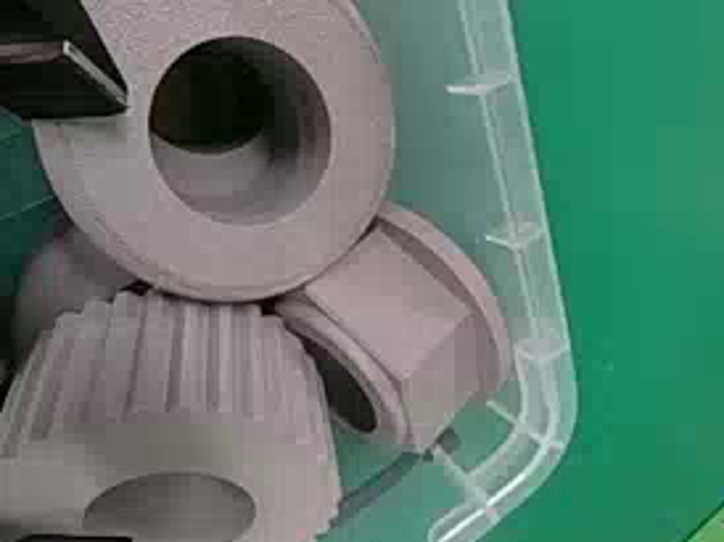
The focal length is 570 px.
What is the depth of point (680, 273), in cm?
47.2
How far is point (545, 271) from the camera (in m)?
0.184
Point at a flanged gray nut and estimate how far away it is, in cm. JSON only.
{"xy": [395, 318], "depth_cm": 18.7}
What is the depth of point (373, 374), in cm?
18.4
